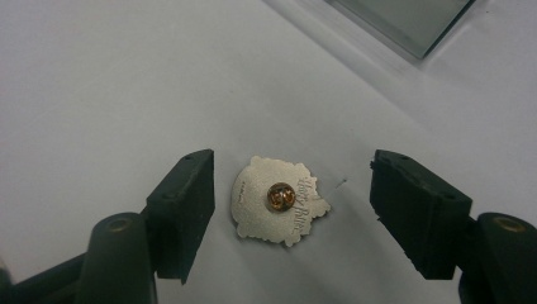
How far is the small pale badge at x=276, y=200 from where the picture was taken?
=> Looks like 111 mm.
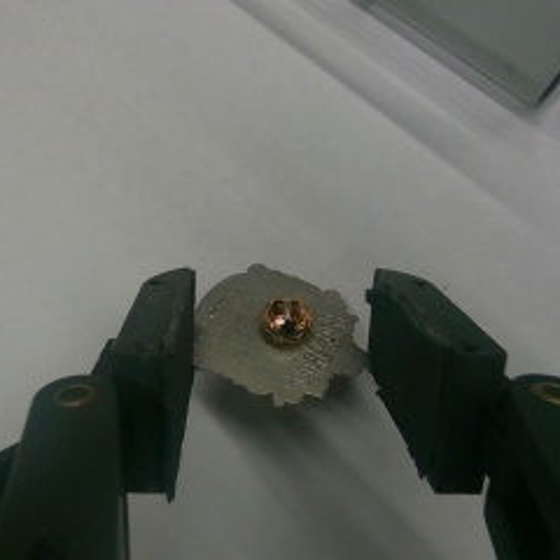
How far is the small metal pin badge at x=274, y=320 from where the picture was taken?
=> Looks like 93 mm.
